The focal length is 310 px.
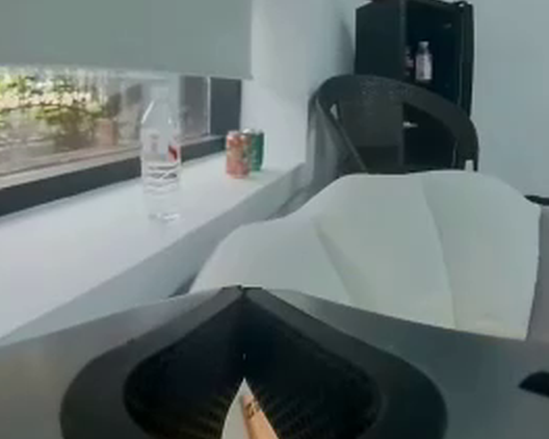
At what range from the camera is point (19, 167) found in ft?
1.648

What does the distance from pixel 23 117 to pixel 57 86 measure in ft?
0.362

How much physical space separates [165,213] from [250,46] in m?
0.643

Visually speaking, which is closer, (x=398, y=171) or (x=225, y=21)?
(x=225, y=21)

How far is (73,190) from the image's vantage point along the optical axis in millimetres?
543

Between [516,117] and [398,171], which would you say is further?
[516,117]

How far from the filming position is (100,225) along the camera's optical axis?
0.463 metres

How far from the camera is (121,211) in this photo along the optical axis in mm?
520

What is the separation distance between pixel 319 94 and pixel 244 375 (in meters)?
0.897

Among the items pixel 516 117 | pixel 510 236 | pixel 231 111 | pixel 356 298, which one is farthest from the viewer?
pixel 516 117

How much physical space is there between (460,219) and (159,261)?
0.509m

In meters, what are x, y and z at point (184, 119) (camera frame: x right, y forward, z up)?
(-0.322, 1.039, 0.346)

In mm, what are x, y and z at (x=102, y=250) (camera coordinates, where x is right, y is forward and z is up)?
(-232, 404, -52)

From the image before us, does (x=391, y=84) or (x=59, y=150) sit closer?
(x=59, y=150)

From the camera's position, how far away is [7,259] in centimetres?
33.7

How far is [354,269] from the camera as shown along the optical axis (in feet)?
1.551

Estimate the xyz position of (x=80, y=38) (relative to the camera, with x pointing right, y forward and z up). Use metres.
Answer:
(-0.303, 0.373, 0.265)

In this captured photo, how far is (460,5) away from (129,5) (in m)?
1.490

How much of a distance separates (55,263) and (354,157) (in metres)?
0.679

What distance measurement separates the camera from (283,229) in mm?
457

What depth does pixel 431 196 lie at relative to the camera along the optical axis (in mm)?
565

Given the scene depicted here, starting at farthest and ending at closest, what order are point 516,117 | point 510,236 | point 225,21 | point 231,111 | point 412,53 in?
1. point 516,117
2. point 412,53
3. point 231,111
4. point 225,21
5. point 510,236

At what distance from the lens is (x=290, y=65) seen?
36.22 inches
